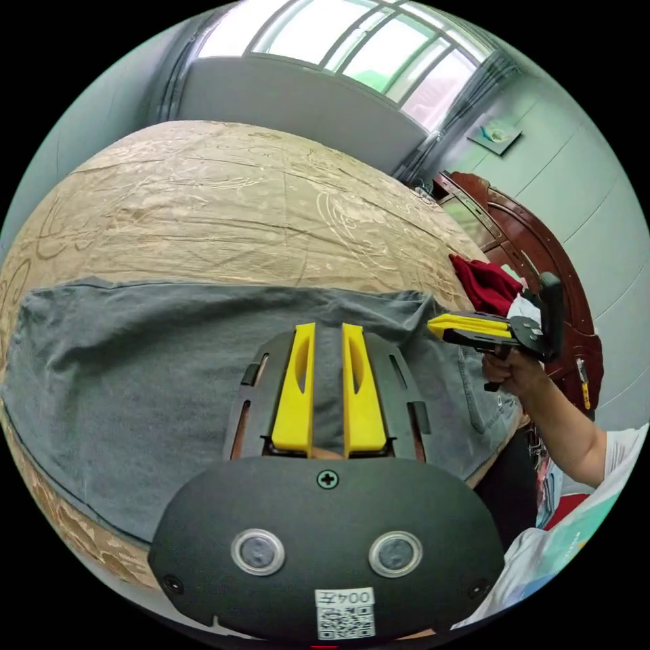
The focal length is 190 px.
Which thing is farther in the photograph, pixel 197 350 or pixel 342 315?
pixel 342 315

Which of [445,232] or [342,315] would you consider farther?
[445,232]

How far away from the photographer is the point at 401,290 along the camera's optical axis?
39.9 centimetres

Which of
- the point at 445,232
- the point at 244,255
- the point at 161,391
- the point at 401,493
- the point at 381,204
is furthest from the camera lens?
the point at 445,232

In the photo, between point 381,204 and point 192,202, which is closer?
point 192,202

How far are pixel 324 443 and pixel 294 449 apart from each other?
5.82 inches

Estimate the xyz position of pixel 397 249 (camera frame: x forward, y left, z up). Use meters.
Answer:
(0.498, -0.204, 0.235)

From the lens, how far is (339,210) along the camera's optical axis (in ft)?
1.498

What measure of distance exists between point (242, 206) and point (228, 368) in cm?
31.8

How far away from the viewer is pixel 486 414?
0.318 m

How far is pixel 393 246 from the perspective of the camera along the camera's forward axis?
491mm

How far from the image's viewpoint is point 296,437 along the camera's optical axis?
0.063m

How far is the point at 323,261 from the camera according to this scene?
1.066 feet

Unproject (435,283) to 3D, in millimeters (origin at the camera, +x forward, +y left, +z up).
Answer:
(518, -332, 146)

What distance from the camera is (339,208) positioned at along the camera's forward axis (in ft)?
1.516

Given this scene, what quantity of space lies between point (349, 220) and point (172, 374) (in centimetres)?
49.9

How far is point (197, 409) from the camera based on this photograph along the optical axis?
0.150 metres

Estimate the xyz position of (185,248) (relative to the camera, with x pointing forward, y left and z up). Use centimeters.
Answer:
(21.9, 20.7, 12.2)

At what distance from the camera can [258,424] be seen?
6.6 centimetres

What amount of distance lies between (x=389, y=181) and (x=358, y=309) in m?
1.387

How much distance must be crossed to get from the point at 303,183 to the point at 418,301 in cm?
46.9

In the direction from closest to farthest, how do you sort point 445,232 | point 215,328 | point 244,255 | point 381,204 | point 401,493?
point 401,493, point 215,328, point 244,255, point 381,204, point 445,232

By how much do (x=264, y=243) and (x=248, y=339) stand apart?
0.567 feet
